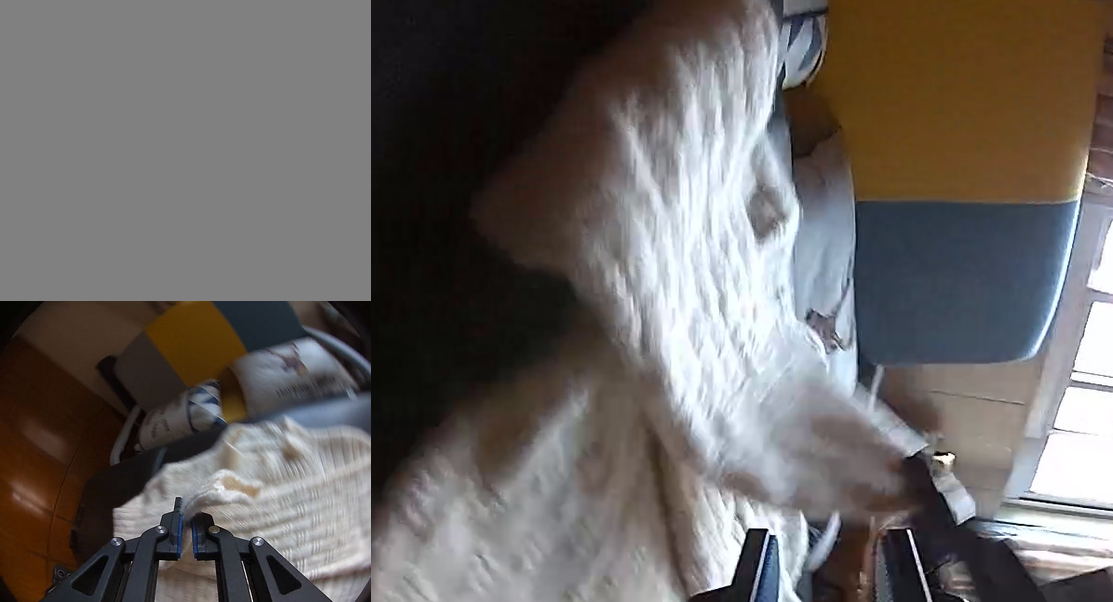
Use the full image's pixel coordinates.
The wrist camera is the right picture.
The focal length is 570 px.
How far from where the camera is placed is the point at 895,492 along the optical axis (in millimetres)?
274

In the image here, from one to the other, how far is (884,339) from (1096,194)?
2.017 feet

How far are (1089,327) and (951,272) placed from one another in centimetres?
65.0

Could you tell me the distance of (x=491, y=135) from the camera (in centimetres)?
13.8

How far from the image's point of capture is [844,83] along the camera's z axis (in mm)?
862

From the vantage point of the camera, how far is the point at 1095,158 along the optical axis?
0.952 m

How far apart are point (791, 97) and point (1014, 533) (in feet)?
5.180

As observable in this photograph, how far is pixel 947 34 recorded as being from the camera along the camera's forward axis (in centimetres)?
79.2

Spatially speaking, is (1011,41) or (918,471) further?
(1011,41)

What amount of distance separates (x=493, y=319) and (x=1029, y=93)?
0.928 meters

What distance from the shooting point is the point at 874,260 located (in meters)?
1.021

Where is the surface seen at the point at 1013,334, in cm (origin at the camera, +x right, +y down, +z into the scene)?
(55.8, 5.7, 109.2)

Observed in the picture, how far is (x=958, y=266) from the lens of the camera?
101.1cm

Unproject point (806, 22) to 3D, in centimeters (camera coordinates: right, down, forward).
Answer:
(6.4, -33.6, 62.6)

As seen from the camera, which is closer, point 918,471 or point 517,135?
point 517,135

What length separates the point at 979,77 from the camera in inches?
32.32

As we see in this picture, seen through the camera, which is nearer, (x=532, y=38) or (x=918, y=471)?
(x=532, y=38)

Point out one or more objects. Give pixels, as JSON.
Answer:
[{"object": "sweater", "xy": [654, 320]}]
